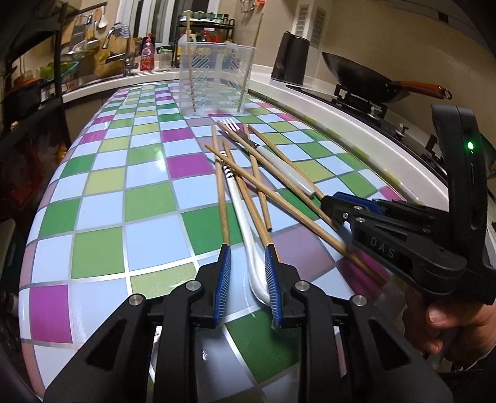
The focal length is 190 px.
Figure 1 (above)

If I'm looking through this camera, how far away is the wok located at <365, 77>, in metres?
0.392 m
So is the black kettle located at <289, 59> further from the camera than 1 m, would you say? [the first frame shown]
nope
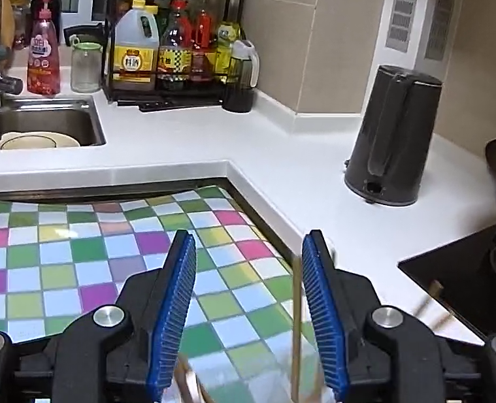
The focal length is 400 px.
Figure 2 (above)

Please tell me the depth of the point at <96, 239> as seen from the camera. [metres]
0.585 m
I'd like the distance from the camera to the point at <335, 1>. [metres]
0.856 m
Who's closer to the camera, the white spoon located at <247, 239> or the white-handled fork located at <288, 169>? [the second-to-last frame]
the white spoon
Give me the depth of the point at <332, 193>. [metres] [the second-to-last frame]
0.212 m
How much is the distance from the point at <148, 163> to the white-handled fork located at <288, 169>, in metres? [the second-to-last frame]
0.165 m
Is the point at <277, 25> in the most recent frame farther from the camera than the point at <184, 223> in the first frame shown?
yep
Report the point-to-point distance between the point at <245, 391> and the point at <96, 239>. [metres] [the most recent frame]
0.322 m
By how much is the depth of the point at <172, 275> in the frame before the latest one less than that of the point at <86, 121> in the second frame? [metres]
0.886 m
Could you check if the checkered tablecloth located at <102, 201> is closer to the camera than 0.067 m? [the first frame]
nope
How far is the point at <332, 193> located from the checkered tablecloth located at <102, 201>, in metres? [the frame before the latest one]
0.250 m
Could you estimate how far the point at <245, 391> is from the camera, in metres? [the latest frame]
0.414 m
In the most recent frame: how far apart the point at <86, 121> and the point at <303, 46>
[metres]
0.598 m
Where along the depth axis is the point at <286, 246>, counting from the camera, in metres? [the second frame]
0.684 m
